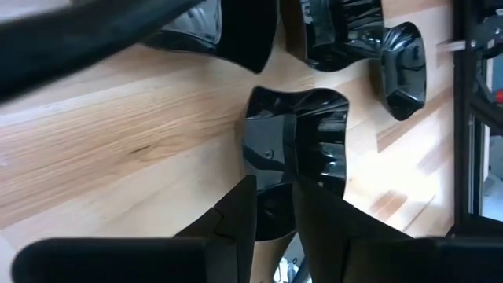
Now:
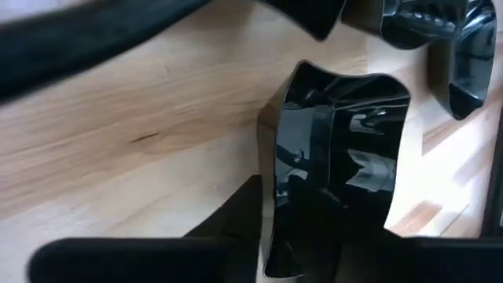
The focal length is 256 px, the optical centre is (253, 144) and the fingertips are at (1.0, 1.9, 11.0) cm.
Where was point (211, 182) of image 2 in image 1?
[193, 180]
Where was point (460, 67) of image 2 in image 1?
[399, 76]
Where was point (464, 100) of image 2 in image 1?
[404, 104]
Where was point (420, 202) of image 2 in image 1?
[384, 192]
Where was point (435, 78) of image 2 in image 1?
[376, 87]
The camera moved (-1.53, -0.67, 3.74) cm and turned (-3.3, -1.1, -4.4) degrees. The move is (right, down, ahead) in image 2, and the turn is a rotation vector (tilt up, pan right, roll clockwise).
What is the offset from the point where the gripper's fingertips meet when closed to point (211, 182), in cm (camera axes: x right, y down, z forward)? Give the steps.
Same point in image 1: (193, 180)
Lens distortion: small
With the camera's turn undone = (193, 180) rotated by (3.3, 1.1, 4.4) degrees = (197, 160)
Disparity in y = 160 − 182 = -22 px
Pixels from centre = 160 − 144 = 16 px
Depth = (focal length × move down − pixels from centre × move ahead) ÷ disparity = (256 × (-0.67) − 16 × 3.74) ÷ (-22) = (-171.52 − 59.84) ÷ (-22) = -231.36 ÷ (-22) = 10.5 cm
Right of the camera = (x − centre x) × depth ÷ focal length = (211 − 253) × 10.5 ÷ 256 = -1.7 cm
Down from the camera = (y − centre y) × depth ÷ focal length = (182 − 144) × 10.5 ÷ 256 = 1.6 cm
From the fingertips = (right, down, depth) − fingertips = (-1.7, 1.6, 10.5) − (1.0, 1.9, 11.0) = (-2.7, -0.3, -0.5) cm
Between the fingers? maybe
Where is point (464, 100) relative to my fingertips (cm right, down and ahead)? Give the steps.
Same point in image 1: (404, 104)
Lens distortion: small
With the camera's turn undone = (404, 104) rotated by (3.3, 1.1, 4.4) degrees = (415, 100)
Disparity in x = 415 − 464 = -49 px
Pixels from centre = 415 − 253 = 162 px
Depth = (focal length × move right − pixels from centre × move ahead) ÷ disparity = (256 × (-1.53) − 162 × 3.74) ÷ (-49) = (-391.68 − 605.88) ÷ (-49) = -997.56 ÷ (-49) = 20.4 cm
Right of the camera ≈ 17.2 cm
Down from the camera ≈ -3.6 cm
From the fingertips = (right, down, depth) − fingertips = (17.2, -3.6, 20.4) − (1.0, 1.9, 11.0) = (16.2, -5.5, 9.4) cm
Between the fingers? no
